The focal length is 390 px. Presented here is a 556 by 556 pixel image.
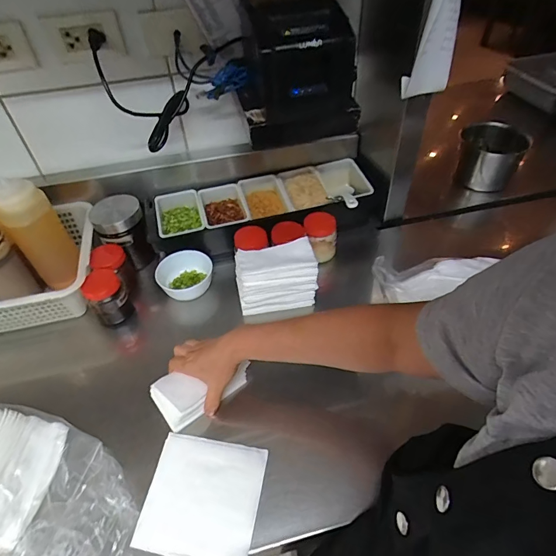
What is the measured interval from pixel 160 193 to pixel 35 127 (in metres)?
0.250

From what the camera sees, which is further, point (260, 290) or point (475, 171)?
point (475, 171)

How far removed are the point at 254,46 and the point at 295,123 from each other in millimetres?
128

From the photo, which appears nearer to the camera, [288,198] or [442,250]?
[288,198]

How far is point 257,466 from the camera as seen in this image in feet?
1.730

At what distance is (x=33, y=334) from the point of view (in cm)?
74.1

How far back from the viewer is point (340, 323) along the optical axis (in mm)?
468

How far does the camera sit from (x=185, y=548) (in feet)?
1.539

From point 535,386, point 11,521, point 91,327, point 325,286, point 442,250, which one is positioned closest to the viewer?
point 535,386

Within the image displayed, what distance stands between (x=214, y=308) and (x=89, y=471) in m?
0.339

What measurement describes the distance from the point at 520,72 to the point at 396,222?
0.846 meters

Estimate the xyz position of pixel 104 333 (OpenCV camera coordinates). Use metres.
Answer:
(-0.343, 0.110, 0.767)

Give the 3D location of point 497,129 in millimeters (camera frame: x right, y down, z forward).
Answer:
(585, -395, 1038)

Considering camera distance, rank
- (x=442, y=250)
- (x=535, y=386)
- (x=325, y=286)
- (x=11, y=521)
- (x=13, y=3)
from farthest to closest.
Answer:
(x=442, y=250)
(x=325, y=286)
(x=13, y=3)
(x=11, y=521)
(x=535, y=386)

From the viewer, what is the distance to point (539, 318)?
0.663 ft

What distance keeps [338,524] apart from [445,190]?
832mm

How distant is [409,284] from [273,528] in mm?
410

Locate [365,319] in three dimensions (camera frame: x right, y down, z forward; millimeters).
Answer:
(102, 48, 453)

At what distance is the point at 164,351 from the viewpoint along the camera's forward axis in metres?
0.788

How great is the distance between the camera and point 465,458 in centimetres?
24.5

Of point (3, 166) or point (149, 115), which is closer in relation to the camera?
point (149, 115)

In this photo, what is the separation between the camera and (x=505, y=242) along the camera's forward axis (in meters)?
0.969

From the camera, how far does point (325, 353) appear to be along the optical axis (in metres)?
0.478
